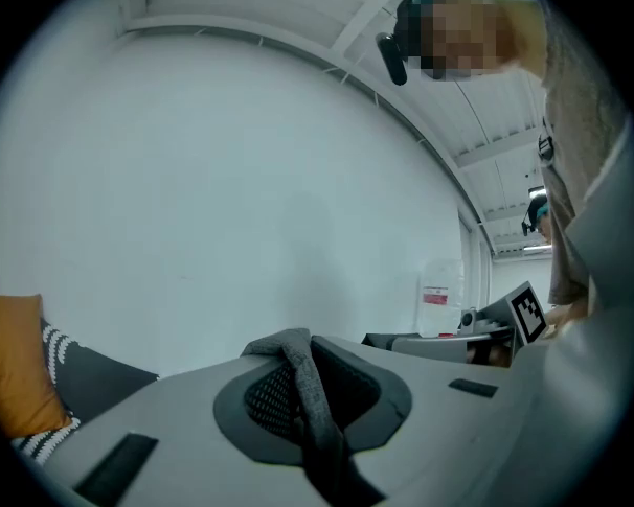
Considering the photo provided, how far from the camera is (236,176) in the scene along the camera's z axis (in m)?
0.543

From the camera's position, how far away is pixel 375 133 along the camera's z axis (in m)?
1.025

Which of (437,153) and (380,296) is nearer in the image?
(380,296)

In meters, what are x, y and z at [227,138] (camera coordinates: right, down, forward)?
(-0.373, -0.493, 0.531)

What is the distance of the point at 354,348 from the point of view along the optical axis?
8.5 centimetres

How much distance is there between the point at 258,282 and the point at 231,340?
23.0 centimetres

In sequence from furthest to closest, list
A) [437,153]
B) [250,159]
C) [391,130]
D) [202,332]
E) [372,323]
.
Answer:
[437,153]
[391,130]
[372,323]
[250,159]
[202,332]

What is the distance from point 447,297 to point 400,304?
0.283 meters

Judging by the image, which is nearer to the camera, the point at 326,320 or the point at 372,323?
the point at 326,320

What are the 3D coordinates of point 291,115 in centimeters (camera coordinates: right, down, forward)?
(-13.2, -75.2, 69.8)

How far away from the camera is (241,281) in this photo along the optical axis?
0.513m

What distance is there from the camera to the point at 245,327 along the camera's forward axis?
0.496m

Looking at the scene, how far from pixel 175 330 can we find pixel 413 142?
7.619 feet

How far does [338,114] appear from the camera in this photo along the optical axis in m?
0.865

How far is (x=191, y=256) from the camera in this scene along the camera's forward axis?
1.449ft

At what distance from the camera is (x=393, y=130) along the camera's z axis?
119.6cm

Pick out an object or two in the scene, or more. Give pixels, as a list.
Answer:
- grey strap (309, 393)

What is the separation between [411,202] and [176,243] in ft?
4.687
